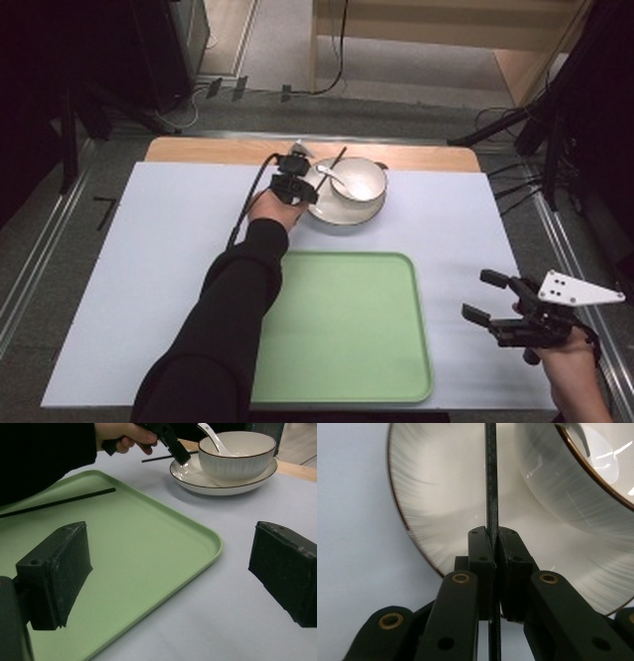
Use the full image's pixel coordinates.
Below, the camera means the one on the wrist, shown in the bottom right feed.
> what's the real distance the point at [339, 605] to the thin black chopstick at [490, 487]
(in inches) Round it. Just the number.
4
> the depth at the thin black chopstick at [490, 487], in inches? Round it. Just the number.
4
> Which object has the greater depth, the point at [436, 479] or the point at [372, 634]?
point at [436, 479]
> Can you tell how far the point at [454, 459] is from the camera, in inches? Round it. Just the number.
5
> Depth to the point at [594, 459], please. (in inches) Round it. Just the number.
6
> Given 2 inches, is the point at [410, 452] nearer the camera than that? Answer yes or no.
no
> i need the depth for the point at [339, 605]
(in inches) Round it. Just the number.
4
